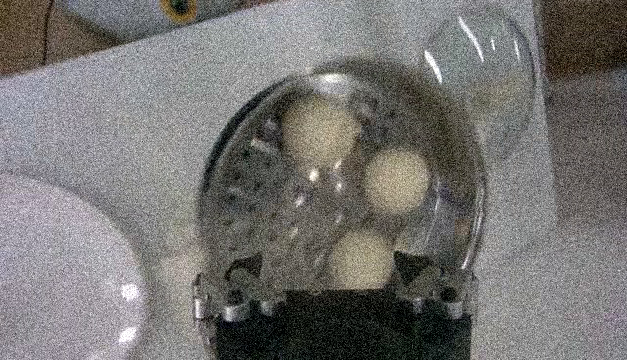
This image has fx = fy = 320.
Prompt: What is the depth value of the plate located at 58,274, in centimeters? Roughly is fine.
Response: About 40 centimeters

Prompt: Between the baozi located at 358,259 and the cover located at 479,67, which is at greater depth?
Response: The cover

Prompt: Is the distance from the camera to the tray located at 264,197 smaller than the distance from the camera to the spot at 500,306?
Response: Yes

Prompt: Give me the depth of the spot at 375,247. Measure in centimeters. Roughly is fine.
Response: About 37 centimeters

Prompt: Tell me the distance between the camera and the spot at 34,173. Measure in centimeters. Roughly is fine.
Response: About 38 centimeters

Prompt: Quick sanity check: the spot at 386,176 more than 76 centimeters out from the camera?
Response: No

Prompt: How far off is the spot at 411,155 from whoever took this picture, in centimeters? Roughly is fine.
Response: About 36 centimeters

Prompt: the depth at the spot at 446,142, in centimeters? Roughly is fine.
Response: About 35 centimeters

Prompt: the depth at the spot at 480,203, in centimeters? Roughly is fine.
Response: About 35 centimeters

